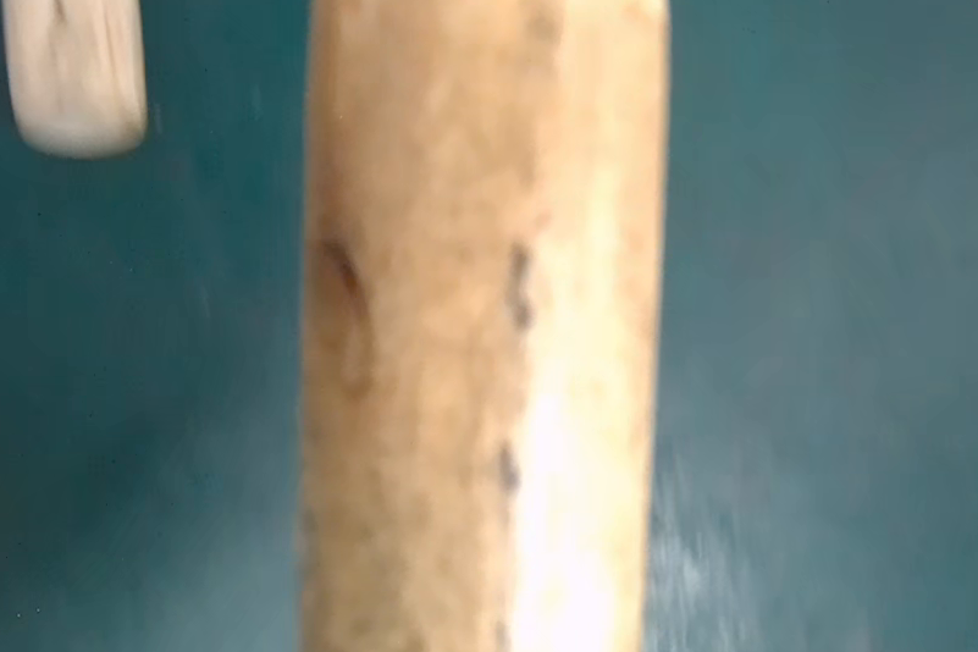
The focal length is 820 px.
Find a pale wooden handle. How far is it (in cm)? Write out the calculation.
Position in the image: (486, 145)
Edge pixels: (302, 504), (648, 512)
Size in pixels = sqrt((648 - 302)**2 + (512 - 504)**2) = 346 px
Physical size ~ 2.3 cm
Distance = focal length * physical size / size in pixels = 820 * 2.3 / 346 = 5.5 cm
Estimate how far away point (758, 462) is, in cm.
20.6
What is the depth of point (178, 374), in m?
0.164
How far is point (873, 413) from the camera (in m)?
0.218
